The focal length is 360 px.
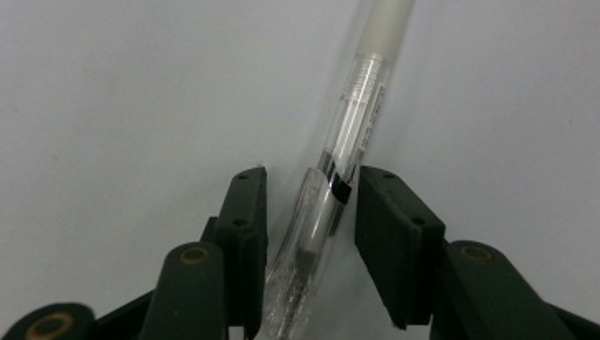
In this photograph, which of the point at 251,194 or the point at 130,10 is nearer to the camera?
the point at 251,194

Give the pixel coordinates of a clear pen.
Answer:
[363,97]

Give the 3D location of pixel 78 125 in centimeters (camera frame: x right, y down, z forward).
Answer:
(-7.2, -1.5, 11.3)

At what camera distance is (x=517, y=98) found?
11.3 centimetres

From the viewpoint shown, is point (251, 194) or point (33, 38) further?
point (33, 38)

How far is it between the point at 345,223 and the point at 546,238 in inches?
2.35

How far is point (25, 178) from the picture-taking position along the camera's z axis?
0.366 ft

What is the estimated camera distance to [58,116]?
11.3 centimetres

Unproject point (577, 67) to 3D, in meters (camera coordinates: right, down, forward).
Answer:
(0.085, -0.032, 0.114)

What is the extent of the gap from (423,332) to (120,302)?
0.093 meters

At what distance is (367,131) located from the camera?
0.363ft

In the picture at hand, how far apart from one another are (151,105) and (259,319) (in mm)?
76

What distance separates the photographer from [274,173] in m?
0.112

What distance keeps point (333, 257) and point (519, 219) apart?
5.7cm

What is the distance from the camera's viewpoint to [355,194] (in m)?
0.111

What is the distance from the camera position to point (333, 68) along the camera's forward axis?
11.4cm

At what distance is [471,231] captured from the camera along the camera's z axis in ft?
0.362
